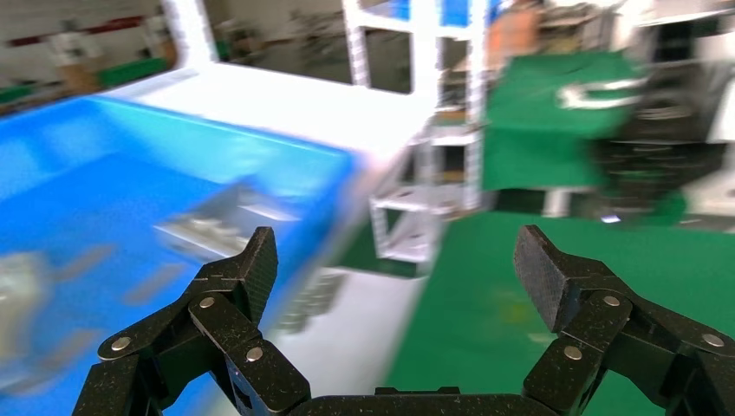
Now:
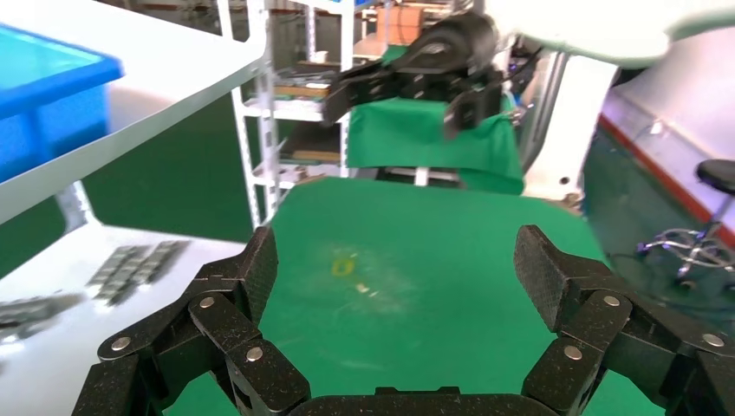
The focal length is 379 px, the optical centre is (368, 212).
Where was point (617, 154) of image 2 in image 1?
out of view
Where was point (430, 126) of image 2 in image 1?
[567, 144]
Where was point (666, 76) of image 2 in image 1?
out of view
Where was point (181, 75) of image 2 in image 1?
[365, 135]
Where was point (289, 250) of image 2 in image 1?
[454, 292]
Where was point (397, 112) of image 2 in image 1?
[532, 132]
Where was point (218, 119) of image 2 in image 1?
hidden
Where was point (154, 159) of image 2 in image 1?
hidden
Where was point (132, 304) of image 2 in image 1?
[310, 335]
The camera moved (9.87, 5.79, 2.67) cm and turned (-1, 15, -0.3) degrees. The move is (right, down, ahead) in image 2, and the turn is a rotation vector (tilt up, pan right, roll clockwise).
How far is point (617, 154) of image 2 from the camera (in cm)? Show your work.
Same point in image 1: out of view, so can't triangulate
Depth ≈ 305.2 cm
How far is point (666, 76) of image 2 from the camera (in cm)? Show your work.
Same point in image 1: out of view, so can't triangulate
Depth ≈ 279.1 cm
